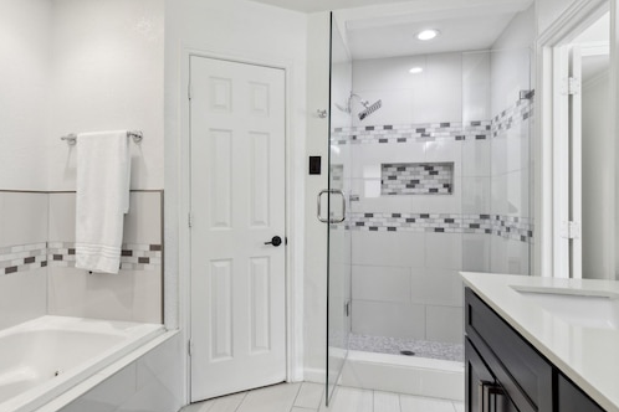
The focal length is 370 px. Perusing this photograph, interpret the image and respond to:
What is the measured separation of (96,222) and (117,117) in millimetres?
633

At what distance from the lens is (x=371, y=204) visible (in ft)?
10.1

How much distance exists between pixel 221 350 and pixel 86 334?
2.51 feet

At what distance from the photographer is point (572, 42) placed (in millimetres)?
2014

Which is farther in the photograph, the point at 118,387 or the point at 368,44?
the point at 368,44

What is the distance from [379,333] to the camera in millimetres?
3044

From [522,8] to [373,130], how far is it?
1213mm

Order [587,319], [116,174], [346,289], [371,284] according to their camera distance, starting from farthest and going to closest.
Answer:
[371,284] → [346,289] → [116,174] → [587,319]

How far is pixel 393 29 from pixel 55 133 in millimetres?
2304

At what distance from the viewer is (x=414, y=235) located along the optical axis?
3001 millimetres

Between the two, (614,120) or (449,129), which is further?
(449,129)

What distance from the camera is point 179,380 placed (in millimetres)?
2059

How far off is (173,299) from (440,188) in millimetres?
2144

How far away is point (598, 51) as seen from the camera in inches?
80.8

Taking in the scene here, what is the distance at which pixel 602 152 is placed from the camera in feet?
7.79

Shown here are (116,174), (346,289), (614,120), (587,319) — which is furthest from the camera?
(346,289)

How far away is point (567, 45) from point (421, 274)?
5.77 ft

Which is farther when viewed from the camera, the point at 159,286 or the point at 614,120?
the point at 159,286

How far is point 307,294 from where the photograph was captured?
2428mm

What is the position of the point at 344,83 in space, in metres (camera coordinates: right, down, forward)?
(0.22, -0.79, 2.39)

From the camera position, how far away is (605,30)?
198 cm

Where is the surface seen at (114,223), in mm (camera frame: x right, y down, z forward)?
(-1092, 101, 1976)

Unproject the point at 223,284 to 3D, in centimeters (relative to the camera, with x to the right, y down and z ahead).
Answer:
(-54, 49, 222)
